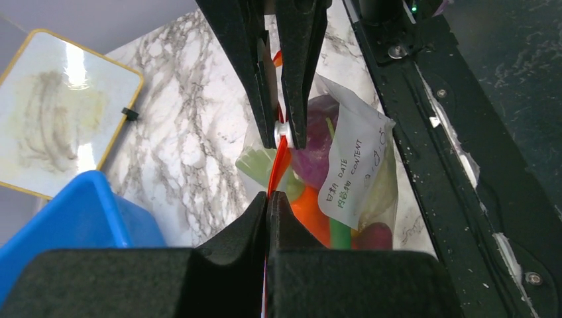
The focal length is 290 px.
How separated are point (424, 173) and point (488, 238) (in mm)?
99

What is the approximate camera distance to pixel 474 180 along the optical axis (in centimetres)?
34.2

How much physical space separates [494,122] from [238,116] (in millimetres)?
379

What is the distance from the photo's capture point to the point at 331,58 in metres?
0.49

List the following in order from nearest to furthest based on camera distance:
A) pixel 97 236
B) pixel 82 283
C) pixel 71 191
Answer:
pixel 82 283 → pixel 71 191 → pixel 97 236

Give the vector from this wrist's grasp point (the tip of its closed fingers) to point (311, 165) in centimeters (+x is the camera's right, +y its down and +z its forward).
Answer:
(2.5, -1.6, 2.8)

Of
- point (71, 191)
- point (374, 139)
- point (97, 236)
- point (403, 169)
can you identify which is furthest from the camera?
point (97, 236)

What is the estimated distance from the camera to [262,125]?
15.2 centimetres

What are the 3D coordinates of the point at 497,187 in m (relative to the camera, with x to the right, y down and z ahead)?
(0.249, 0.029, 0.330)

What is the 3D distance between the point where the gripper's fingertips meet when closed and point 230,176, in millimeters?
333

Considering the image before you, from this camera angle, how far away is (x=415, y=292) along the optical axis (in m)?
0.03

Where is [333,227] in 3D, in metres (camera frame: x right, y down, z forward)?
(0.031, 0.041, 0.182)

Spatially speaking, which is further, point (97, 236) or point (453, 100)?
point (97, 236)

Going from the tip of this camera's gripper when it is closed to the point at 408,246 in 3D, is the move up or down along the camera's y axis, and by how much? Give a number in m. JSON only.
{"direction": "down", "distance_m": 0.082}

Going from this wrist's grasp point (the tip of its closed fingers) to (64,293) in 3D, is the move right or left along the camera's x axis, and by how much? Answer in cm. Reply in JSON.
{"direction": "left", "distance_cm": 1.6}

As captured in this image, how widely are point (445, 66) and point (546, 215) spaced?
0.23 meters

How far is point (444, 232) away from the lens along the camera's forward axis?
0.34m

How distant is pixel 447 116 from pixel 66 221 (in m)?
0.57

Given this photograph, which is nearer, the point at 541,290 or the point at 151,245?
the point at 541,290

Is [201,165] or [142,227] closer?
[142,227]

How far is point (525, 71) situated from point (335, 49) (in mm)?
268

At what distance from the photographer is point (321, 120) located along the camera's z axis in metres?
0.18

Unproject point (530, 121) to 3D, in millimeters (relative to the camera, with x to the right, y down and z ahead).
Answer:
(299, -50, 344)

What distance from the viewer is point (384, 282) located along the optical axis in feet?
0.10

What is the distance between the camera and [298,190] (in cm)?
17.9

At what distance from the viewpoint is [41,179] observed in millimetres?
523

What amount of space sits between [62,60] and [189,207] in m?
0.40
